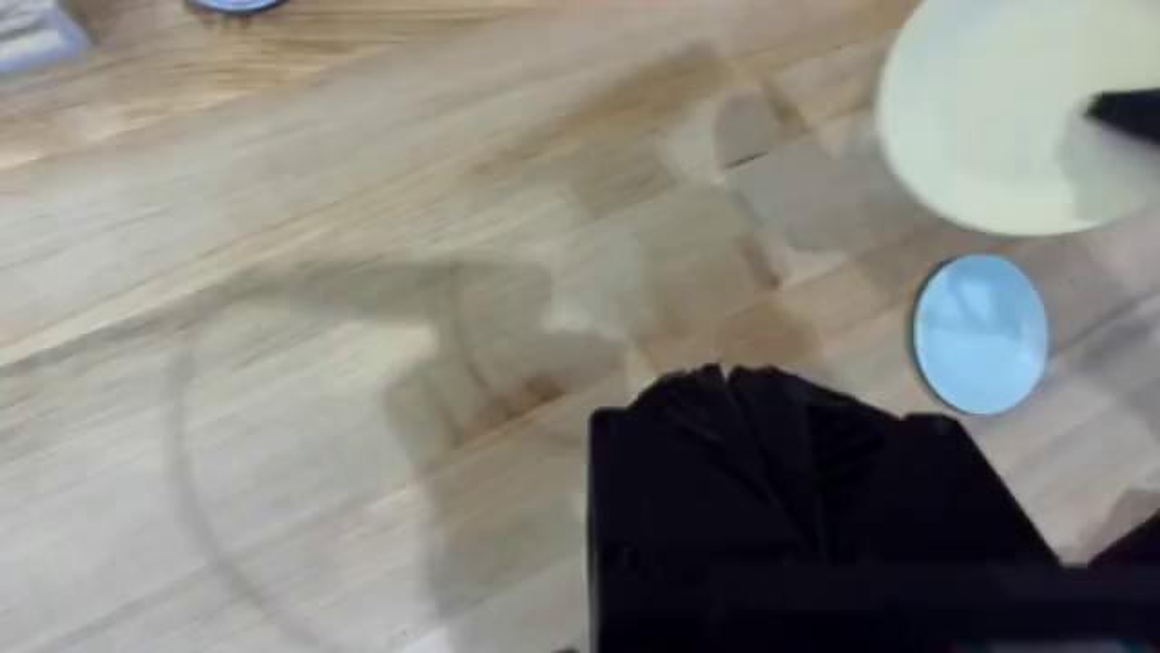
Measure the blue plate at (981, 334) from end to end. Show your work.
Real size ≈ 11.5 cm
Edge pixels: (979, 254), (979, 414)
Size in the image = 414 − 254 = 160 px
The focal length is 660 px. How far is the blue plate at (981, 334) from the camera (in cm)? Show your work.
Depth = focal length × real size ÷ size in the image = 660 × 11.5 ÷ 160 = 47.4 cm
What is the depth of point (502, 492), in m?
0.395
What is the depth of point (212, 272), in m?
0.360
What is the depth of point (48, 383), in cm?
34.0
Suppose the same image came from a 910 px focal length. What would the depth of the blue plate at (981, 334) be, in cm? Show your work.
Depth = focal length × real size ÷ size in the image = 910 × 11.5 ÷ 160 = 65.4 cm
